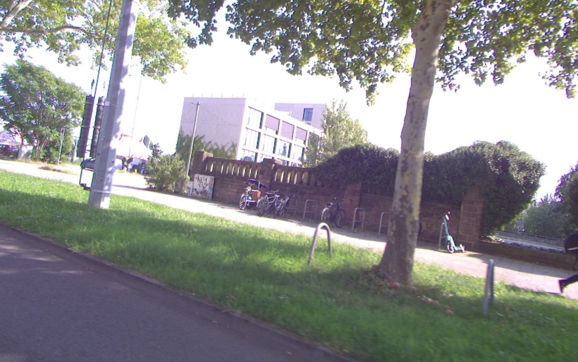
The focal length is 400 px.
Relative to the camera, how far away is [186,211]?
12244 millimetres

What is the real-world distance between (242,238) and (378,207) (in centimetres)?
917

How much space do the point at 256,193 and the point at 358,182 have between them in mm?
4628

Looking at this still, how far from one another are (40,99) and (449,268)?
154 ft

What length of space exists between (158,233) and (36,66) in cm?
3973

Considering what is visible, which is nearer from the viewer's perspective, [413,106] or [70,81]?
[413,106]

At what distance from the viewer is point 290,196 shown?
18.2 metres

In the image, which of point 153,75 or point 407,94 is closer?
point 407,94

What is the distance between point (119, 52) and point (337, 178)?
9419 millimetres

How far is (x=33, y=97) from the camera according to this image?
39103mm

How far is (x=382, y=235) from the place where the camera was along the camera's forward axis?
14.5 meters

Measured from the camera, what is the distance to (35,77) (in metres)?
38.3

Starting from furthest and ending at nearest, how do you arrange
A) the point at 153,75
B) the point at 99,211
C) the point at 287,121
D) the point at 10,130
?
the point at 287,121
the point at 10,130
the point at 153,75
the point at 99,211

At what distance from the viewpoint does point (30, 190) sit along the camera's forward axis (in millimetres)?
11467

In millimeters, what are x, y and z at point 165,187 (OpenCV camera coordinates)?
(-6852, 351, 22599)

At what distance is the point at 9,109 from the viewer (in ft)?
125

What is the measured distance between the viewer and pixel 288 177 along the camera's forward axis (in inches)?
739

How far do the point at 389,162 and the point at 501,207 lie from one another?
4.34 m

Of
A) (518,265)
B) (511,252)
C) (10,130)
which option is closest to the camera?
(518,265)

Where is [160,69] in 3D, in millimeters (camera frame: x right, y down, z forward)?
(-7201, -6030, 22777)

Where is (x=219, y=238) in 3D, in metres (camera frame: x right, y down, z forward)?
(-1.28, 1.03, 7.48)

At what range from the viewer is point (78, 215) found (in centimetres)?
860

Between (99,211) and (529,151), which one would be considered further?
(529,151)
